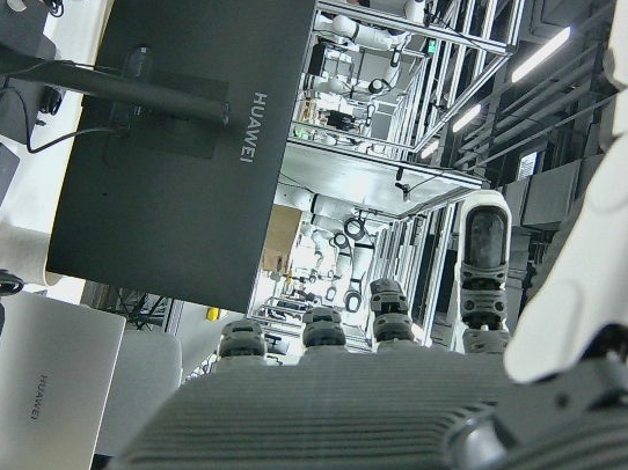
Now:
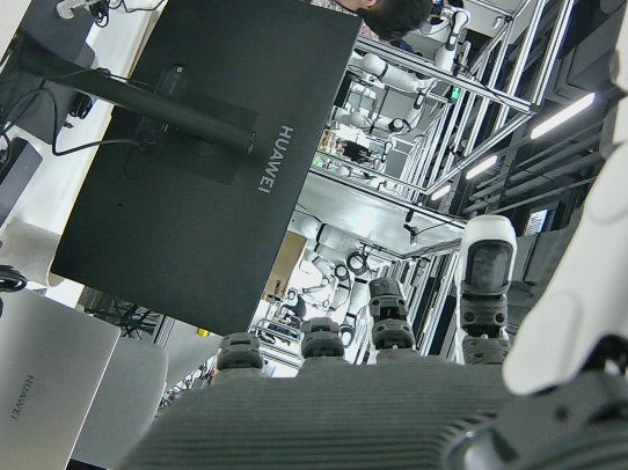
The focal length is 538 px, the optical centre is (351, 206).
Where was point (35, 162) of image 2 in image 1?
[12, 163]
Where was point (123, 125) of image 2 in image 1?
[95, 114]
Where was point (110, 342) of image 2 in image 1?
[118, 333]
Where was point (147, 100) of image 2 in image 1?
[115, 84]
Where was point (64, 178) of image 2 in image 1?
[44, 177]
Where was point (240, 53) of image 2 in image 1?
[203, 25]
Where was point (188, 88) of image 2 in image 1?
[155, 68]
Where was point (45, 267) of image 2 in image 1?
[41, 268]
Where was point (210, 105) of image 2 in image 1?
[180, 83]
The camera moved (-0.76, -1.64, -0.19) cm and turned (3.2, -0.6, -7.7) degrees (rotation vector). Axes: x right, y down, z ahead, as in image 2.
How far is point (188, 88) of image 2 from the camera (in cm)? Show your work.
Same point in image 1: (155, 68)
Lens distortion: small
Corrected for the turn = (155, 68) rotated by (-3.2, 0.6, 7.7) degrees = (182, 76)
Disparity in y = 76 - 88 = -12 px
Pixels from centre = 76 - 206 = -130 px
Depth = (focal length * move down - pixels from centre * move ahead) / disparity = (538 * (-1.64) - (-130) * (-0.19)) / (-12) = (-882.32 - 24.7) / (-12) = -907.02 / (-12) = 75.6 cm
